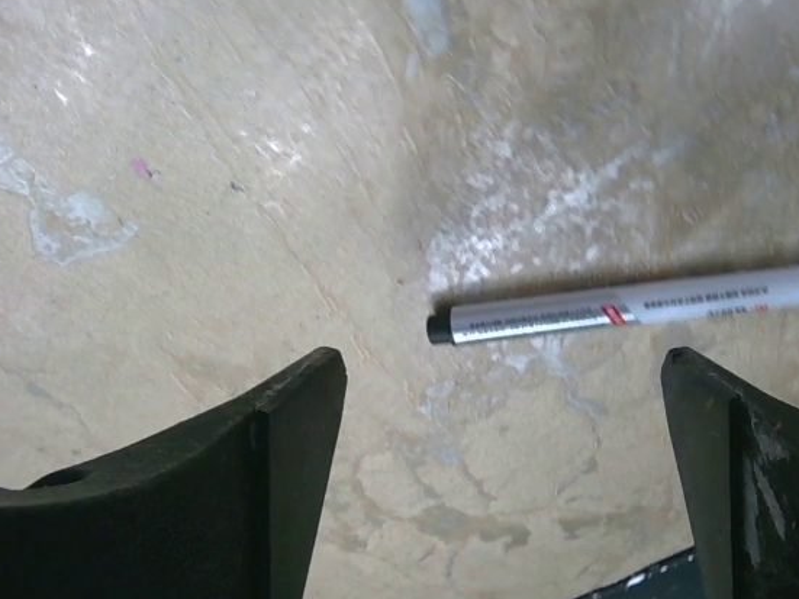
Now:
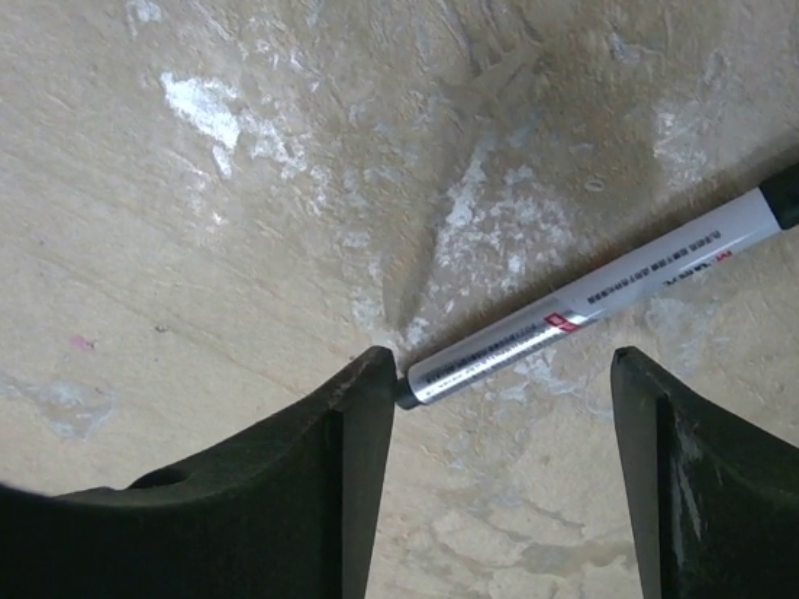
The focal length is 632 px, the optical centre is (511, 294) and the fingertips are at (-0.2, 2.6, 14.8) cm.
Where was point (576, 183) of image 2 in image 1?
[678, 209]
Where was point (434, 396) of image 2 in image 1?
[467, 341]
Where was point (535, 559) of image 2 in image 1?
[432, 518]
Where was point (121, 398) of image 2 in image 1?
[139, 236]
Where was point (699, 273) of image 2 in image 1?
[735, 314]
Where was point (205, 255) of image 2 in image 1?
[333, 138]
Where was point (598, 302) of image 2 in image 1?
[652, 309]
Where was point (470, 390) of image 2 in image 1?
[483, 346]
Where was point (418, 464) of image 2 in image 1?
[389, 399]
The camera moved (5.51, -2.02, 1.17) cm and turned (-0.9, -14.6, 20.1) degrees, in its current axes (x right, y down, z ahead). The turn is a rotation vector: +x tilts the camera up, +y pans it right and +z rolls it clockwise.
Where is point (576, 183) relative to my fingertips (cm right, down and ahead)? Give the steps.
Match in image 1: (678, 209)
Lens distortion: small
Without the rotation = (678, 209) rotated by (0.9, 14.6, -20.1) degrees = (817, 102)
Disparity in x = 817 - 576 = 241 px
Pixels from centre = 817 - 511 = 306 px
Depth = (focal length * move right - pixels from centre * move ahead) / disparity = (632 * 5.51 - 306 * 1.17) / 241 = (3482.32 - 358.02) / 241 = 3124.3 / 241 = 13.0 cm
Right of the camera = (x - centre x) * depth / focal length = (576 - 511) * 13.0 / 632 = 1.3 cm
Down from the camera = (y - centre y) * depth / focal length = (183 - 294) * 13.0 / 632 = -2.3 cm
Offset = (right, down, depth) - fingertips = (1.3, -2.3, 13.0) - (-0.2, 2.6, 14.8) = (1.5, -4.9, -1.8) cm
Between the fingers? no
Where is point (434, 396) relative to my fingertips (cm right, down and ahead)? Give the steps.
Match in image 1: (467, 341)
Lens distortion: small
Without the rotation = (467, 341) rotated by (0.9, 14.6, -20.1) degrees = (644, 316)
Disparity in x = 644 - 434 = 210 px
Pixels from centre = 644 - 511 = 133 px
Depth = (focal length * move right - pixels from centre * move ahead) / disparity = (632 * 5.51 - 133 * 1.17) / 210 = (3482.32 - 155.61) / 210 = 3326.71 / 210 = 15.8 cm
Right of the camera = (x - centre x) * depth / focal length = (434 - 511) * 15.8 / 632 = -1.9 cm
Down from the camera = (y - centre y) * depth / focal length = (396 - 294) * 15.8 / 632 = 2.6 cm
Offset = (right, down, depth) - fingertips = (-1.9, 2.6, 15.8) - (-0.2, 2.6, 14.8) = (-1.7, 0.0, 1.0) cm
Between the fingers? maybe
